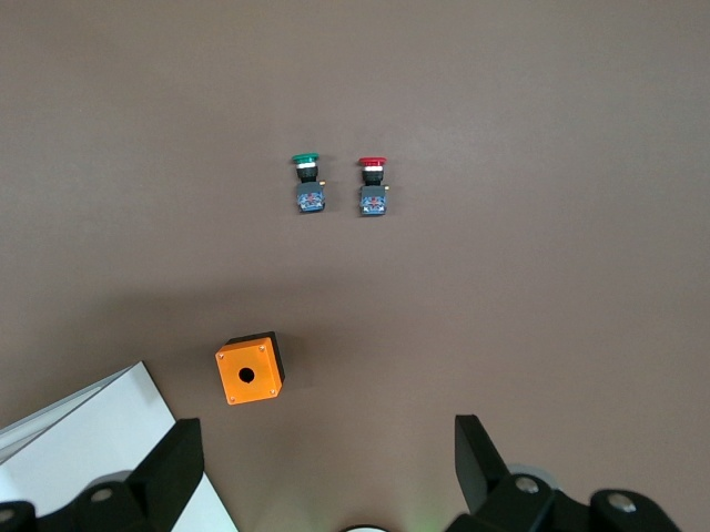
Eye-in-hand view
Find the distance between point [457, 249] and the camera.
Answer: 24.5 inches
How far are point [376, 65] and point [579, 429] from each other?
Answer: 24.5 inches
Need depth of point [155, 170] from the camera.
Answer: 24.2 inches
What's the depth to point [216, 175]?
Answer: 24.2 inches
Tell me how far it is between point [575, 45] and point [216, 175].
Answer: 20.7 inches
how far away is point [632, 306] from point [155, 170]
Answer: 28.5 inches
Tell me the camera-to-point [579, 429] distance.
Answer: 26.0 inches
